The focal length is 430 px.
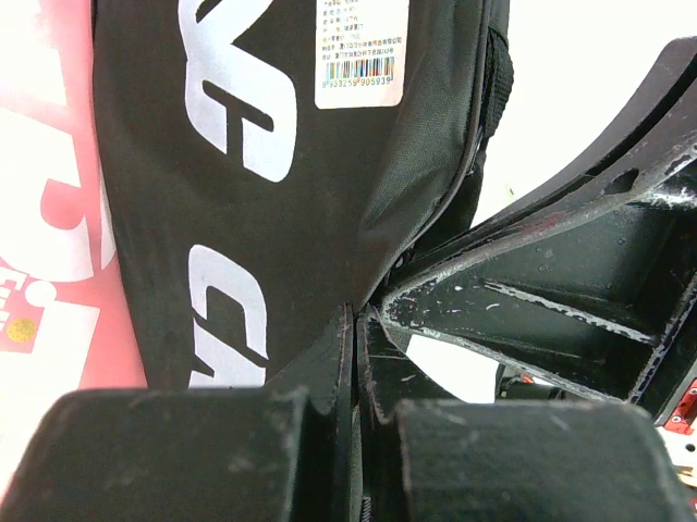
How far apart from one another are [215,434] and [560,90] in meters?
0.595

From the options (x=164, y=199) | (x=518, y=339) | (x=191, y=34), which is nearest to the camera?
(x=518, y=339)

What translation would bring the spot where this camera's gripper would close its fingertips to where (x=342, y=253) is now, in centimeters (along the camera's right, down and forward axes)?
(-0.5, -2.2, 1.6)

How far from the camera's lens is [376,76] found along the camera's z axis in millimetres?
147

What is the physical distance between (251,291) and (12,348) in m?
0.124

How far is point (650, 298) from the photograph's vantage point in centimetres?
12.1

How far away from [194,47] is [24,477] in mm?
199

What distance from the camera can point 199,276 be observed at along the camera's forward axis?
208 millimetres

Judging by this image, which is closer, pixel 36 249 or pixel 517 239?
pixel 517 239

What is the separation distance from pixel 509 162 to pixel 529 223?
1.788ft

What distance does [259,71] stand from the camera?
0.558 ft

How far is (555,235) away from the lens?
124mm

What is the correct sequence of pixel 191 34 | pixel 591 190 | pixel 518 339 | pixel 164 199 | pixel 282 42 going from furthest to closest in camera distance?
1. pixel 164 199
2. pixel 191 34
3. pixel 282 42
4. pixel 518 339
5. pixel 591 190

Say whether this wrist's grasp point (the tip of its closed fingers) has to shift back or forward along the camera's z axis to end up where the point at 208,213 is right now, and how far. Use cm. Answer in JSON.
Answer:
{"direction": "forward", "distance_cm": 5.1}

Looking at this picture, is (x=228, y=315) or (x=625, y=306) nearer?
(x=625, y=306)

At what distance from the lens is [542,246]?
0.125 metres

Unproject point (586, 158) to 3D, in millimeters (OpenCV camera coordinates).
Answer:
(71, -32, 129)

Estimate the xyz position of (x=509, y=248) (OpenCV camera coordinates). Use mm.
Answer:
(44, -4, 122)

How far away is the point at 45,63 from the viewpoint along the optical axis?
22.3cm

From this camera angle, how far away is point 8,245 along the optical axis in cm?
20.6

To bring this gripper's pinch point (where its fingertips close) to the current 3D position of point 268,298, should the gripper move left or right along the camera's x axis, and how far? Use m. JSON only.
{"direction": "left", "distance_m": 0.039}

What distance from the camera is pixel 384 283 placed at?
0.142 meters

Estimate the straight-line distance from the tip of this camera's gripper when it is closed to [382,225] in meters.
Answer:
0.033

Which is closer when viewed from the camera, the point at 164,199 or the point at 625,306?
the point at 625,306

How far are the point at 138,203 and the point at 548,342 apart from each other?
204 mm

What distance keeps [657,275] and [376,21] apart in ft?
0.387

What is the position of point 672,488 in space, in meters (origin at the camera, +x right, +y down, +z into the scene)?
(0.022, 0.016, 0.029)
